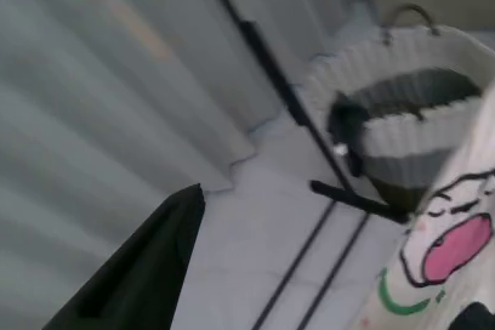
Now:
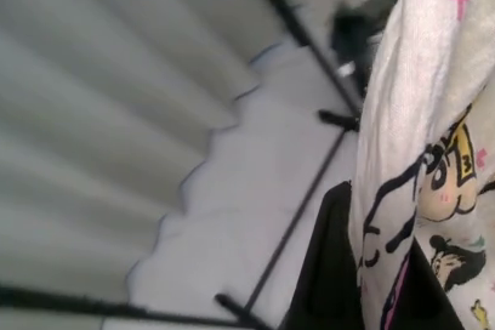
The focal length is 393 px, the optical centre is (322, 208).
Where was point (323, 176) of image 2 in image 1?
[313, 242]
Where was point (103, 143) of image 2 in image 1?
[101, 199]
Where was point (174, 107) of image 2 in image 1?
[173, 169]
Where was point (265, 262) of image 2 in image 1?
[249, 325]
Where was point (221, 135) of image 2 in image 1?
[216, 196]
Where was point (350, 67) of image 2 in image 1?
[343, 148]
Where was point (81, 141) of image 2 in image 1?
[81, 196]
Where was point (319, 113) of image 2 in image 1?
[311, 183]
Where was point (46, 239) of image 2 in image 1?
[31, 291]
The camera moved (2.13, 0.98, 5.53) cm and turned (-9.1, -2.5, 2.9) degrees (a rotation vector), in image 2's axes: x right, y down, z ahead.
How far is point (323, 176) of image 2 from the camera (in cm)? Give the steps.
Same point in image 1: (313, 242)
Lens distortion: small
Corrected for the turn = (313, 242) rotated by (9.1, 2.5, -2.9) degrees = (330, 179)
Disparity in x = 330 - 323 = 7 px, too small to triangulate
Estimated depth ~ 129.2 cm
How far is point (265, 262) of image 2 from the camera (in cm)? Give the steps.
Same point in image 1: (249, 325)
Lens distortion: small
Corrected for the turn = (249, 325) rotated by (9.1, 2.5, -2.9) degrees = (273, 262)
Disparity in x = 273 - 265 = 8 px, too small to triangulate
Estimated depth ~ 128.0 cm
